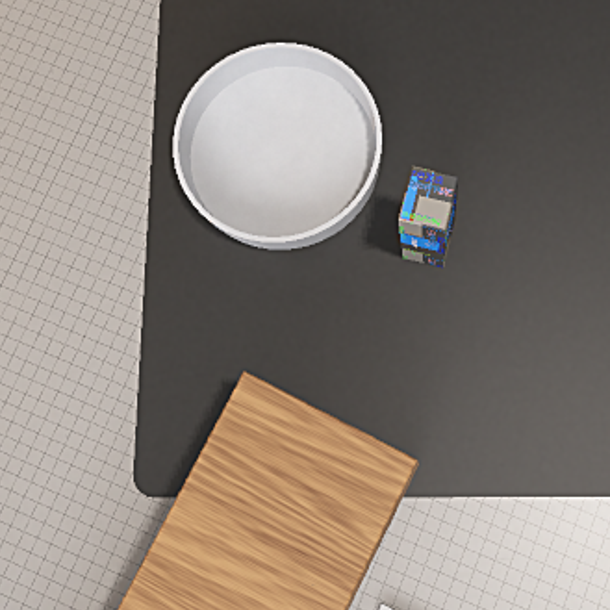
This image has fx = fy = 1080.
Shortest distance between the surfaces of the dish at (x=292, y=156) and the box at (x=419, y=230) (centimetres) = 2.6
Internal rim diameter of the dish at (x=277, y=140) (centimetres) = 11.2
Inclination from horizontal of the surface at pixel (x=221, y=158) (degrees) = 0
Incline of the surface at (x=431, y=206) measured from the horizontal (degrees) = 0
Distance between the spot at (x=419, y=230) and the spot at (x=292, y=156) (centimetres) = 12.4
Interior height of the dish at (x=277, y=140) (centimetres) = 2.4
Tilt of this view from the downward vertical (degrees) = 12
